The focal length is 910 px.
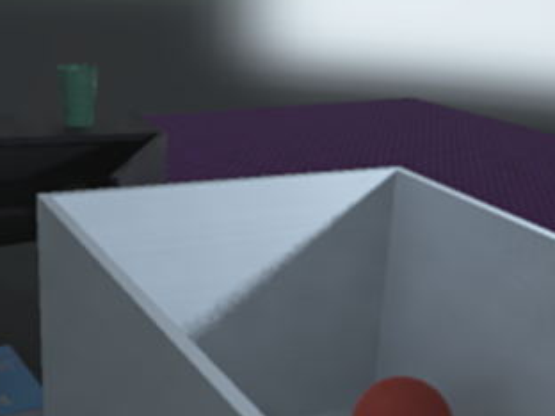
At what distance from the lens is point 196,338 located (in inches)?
27.84

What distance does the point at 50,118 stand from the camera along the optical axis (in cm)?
190.4

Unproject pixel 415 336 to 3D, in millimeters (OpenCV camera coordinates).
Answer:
(115, 107, 747)

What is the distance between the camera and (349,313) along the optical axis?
77.2cm

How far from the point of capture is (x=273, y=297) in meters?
0.730

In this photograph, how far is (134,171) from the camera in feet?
5.250

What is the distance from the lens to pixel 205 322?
707 mm

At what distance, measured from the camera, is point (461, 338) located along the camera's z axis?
0.693 metres

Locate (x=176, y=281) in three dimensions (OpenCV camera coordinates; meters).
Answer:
(-0.075, 0.056, 0.685)

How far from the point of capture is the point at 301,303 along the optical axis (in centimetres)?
74.5

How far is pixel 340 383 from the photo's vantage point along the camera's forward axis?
31.10 inches

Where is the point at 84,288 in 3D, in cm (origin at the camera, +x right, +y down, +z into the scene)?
(-11.4, 4.8, 54.1)
